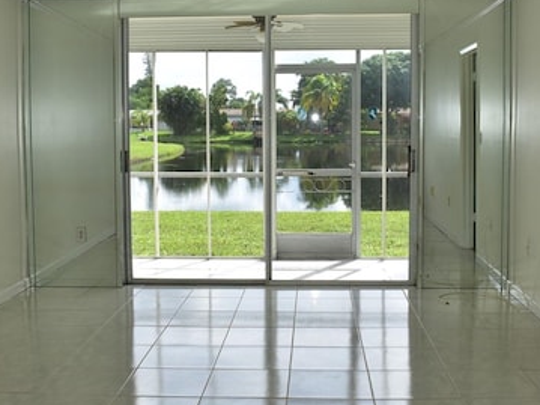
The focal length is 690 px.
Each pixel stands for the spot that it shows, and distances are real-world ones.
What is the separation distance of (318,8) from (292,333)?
2.59 m

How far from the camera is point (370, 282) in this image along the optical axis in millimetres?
5743

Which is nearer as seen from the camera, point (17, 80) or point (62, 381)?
point (62, 381)

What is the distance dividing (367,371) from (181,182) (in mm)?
2836

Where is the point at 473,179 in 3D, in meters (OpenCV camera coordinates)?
(1.69, -0.19, 5.73)

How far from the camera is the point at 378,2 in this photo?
5408 mm

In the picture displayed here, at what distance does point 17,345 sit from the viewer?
428 cm

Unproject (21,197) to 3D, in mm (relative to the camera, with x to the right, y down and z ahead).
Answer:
(-1977, -39, 5546)

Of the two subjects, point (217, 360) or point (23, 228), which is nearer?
point (217, 360)

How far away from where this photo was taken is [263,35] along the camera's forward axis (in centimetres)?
557

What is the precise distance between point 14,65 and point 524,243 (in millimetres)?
4116

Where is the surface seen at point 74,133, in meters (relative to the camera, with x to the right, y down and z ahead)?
(-1.60, -0.57, 5.67)

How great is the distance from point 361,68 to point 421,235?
1.46 m

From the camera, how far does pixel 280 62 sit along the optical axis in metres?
5.67

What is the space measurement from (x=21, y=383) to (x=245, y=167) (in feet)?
9.20

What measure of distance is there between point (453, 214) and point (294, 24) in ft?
6.67

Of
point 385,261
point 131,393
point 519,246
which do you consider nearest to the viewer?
point 131,393

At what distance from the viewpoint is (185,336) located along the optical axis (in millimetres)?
4457

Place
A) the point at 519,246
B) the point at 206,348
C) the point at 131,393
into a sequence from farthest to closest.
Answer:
the point at 519,246 > the point at 206,348 > the point at 131,393

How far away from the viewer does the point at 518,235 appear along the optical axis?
518 cm

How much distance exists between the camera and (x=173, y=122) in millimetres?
5846

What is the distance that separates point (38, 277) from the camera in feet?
18.8
